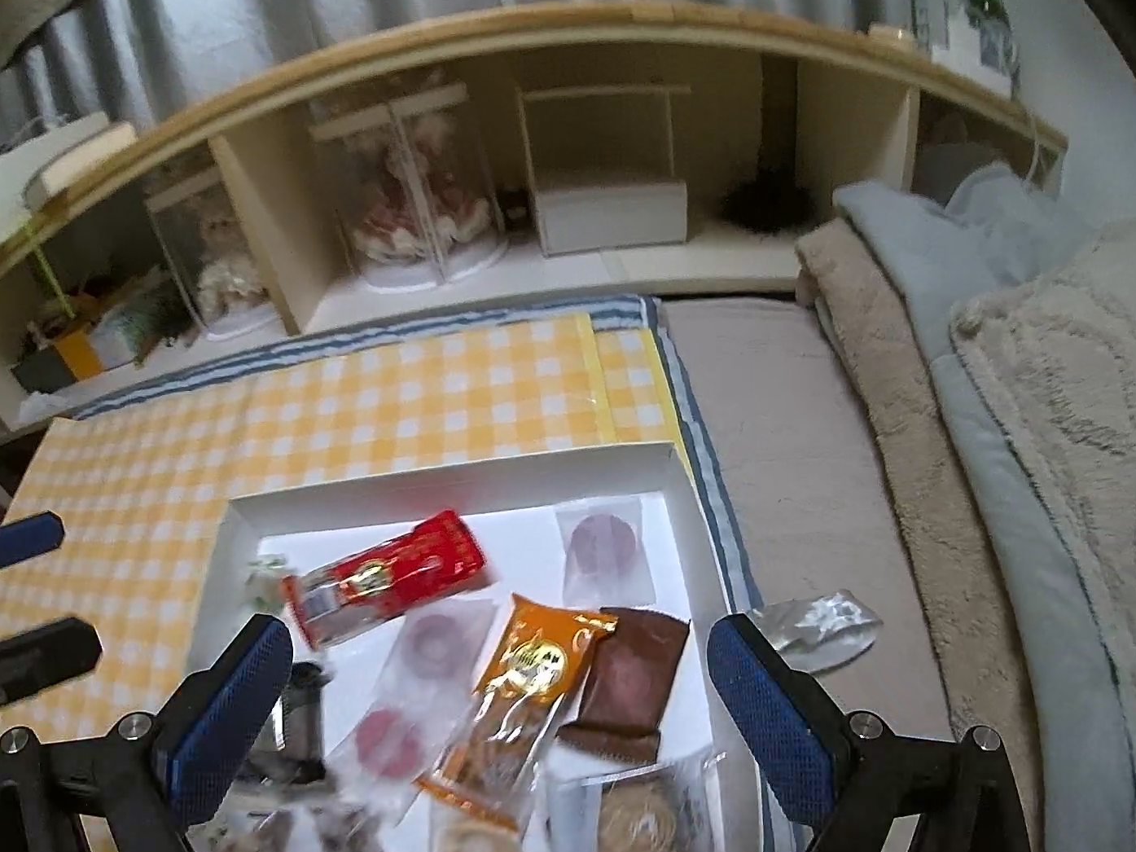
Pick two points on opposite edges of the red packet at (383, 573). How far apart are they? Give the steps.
Real size ≈ 4.6 cm
Edge pixels: (372, 547), (401, 615)
Apparent size = sqrt((401 - 372)^2 + (615 - 547)^2) = 74 px
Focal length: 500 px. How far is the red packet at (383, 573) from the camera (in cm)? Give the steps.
Depth = focal length * real size / apparent size = 500 * 4.6 / 74 = 31.1 cm
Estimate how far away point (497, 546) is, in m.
0.320
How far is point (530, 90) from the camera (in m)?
0.449
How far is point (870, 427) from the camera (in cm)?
34.2
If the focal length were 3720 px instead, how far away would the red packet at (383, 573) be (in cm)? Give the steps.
Depth = focal length * real size / apparent size = 3720 * 4.6 / 74 = 231.2 cm
